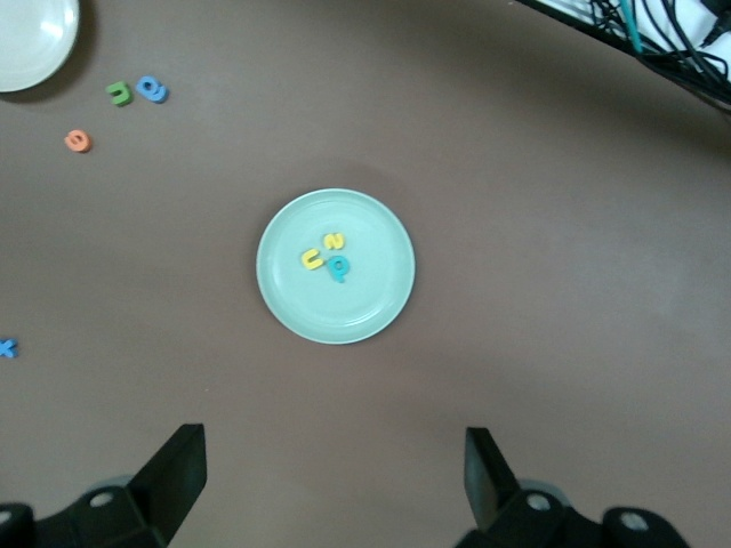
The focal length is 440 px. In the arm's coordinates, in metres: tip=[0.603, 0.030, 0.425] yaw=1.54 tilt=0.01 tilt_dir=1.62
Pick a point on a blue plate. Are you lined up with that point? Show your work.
Blue plate: pixel (336, 265)
Where the gripper would land: (353, 284)
Offset right in the picture ≈ -0.022 m
Offset up in the picture ≈ 0.025 m
Picture right, in the arm's axes = (cos(yaw), sin(yaw)) = (cos(1.54), sin(1.54)) = (0.031, 1.000)
Picture up, in the arm's axes = (-sin(yaw), cos(yaw)) = (-1.000, 0.031)
Move = offset right · picture right + offset up · picture up = -0.022 · (0.031, 1.000) + 0.025 · (-1.000, 0.031) = (-0.026, -0.021) m
New position = tip + move = (0.603, 0.030) + (-0.026, -0.021) = (0.577, 0.009) m
Distance to move = √((-0.026)² + (-0.021)²) = 0.033 m
Lined up (within 0.02 m)? 0.033 ≥ 0.02, so no
